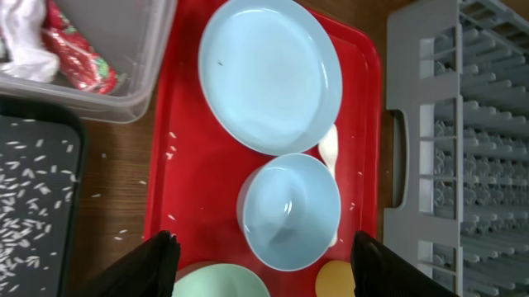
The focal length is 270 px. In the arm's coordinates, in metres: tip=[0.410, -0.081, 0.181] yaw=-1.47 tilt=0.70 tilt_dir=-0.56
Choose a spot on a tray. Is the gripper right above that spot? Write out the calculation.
Tray: pixel (199, 176)
Spot straight below the gripper: (174, 196)
Gap right in the picture ≈ 0.024 m
Gap up in the picture ≈ 0.019 m
Picture right, in the arm's axes = (cos(yaw), sin(yaw)) = (cos(-1.47), sin(-1.47)) = (0.101, -0.995)
Picture up, in the arm's axes = (-sin(yaw), cos(yaw)) = (0.995, 0.101)
Move = gap right × picture right + gap up × picture up = 0.024 × (0.101, -0.995) + 0.019 × (0.995, 0.101) = (0.021, -0.022) m
Target = tip + move = (0.410, -0.081) + (0.021, -0.022) = (0.431, -0.103) m
Distance to move = √(0.021² + (-0.022)²) = 0.030 m
Lined up (within 0.02 m)? 0.030 ≥ 0.02, so no
